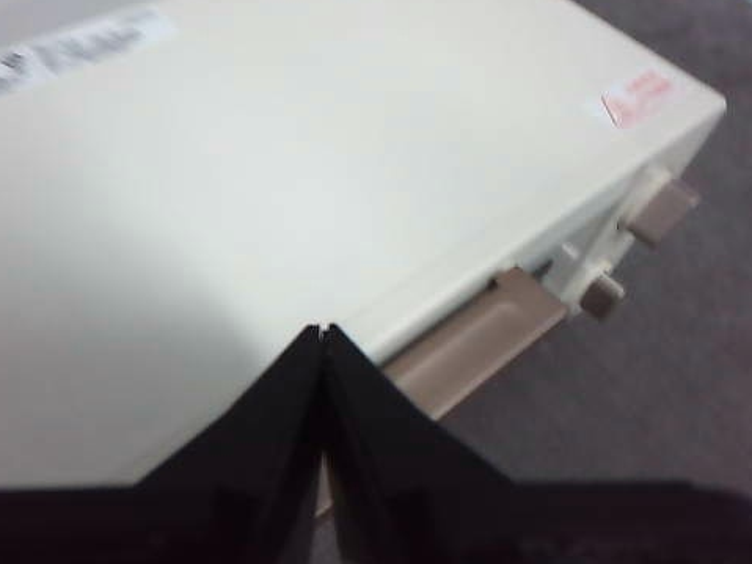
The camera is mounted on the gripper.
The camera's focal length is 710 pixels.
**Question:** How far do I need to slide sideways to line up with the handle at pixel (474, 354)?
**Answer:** Right by 2.0 inches.

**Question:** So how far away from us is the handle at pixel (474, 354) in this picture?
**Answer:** Approx. 9.6 inches.

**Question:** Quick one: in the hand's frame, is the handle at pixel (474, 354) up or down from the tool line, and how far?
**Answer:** Down by 2.5 inches.

